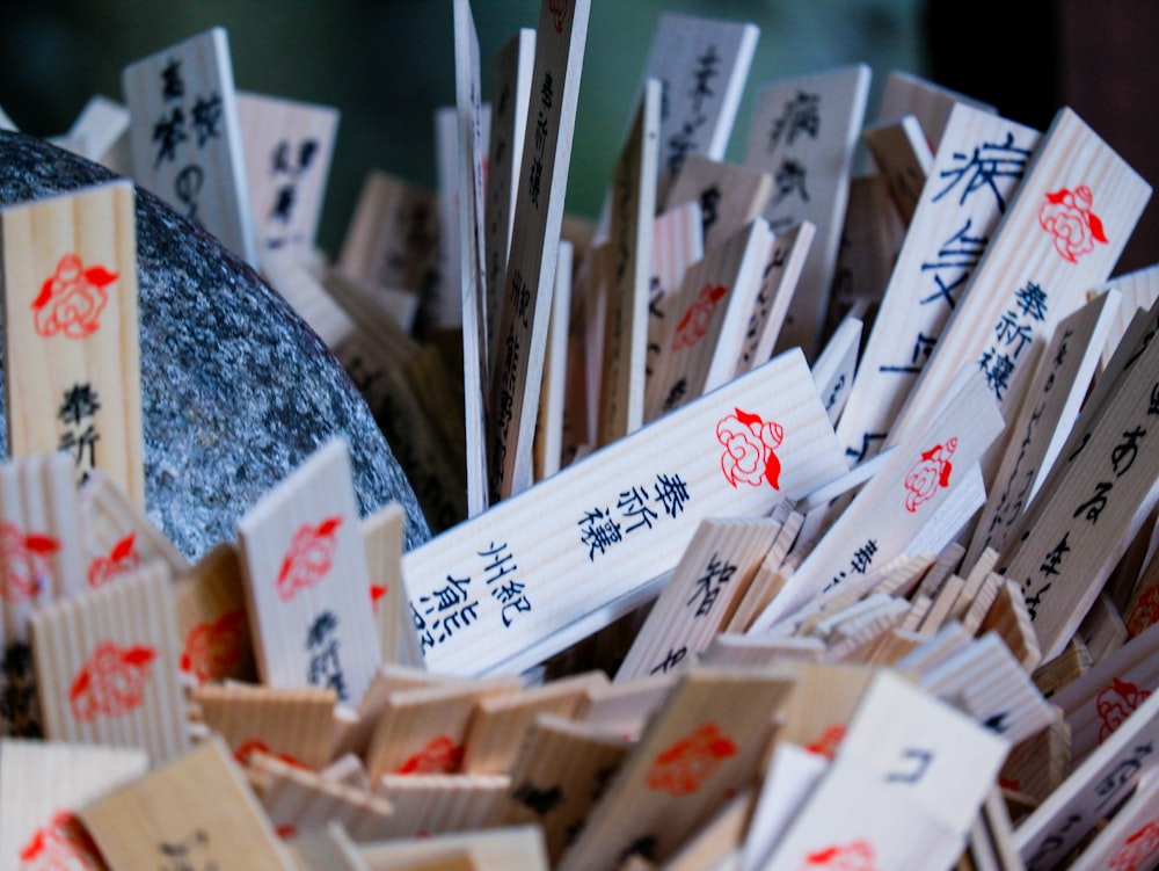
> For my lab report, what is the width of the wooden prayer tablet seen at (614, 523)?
0.033 metres
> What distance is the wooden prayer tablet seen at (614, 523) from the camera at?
0.466 metres
